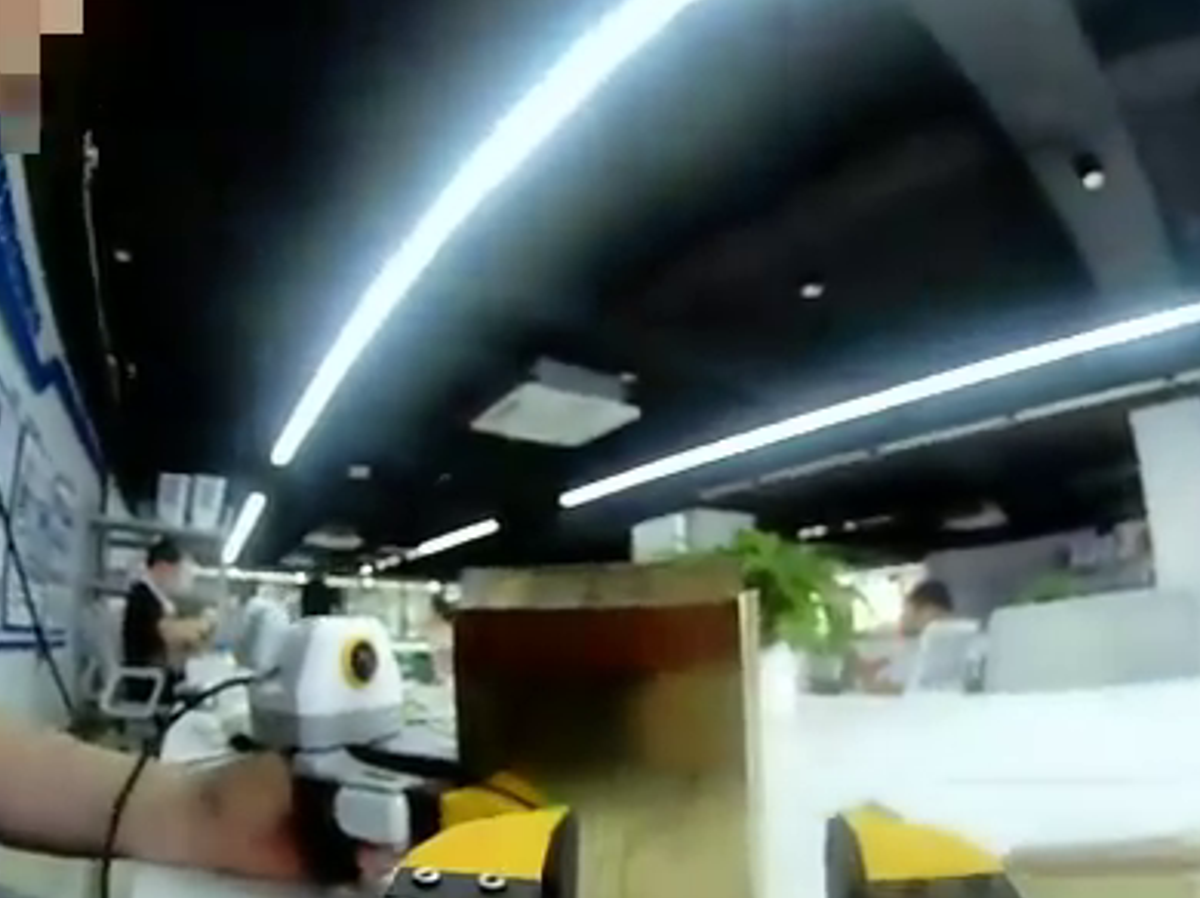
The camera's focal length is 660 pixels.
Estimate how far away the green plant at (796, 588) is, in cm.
105.4
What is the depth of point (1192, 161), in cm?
215.9
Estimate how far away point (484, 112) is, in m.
2.139
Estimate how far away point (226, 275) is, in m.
2.772
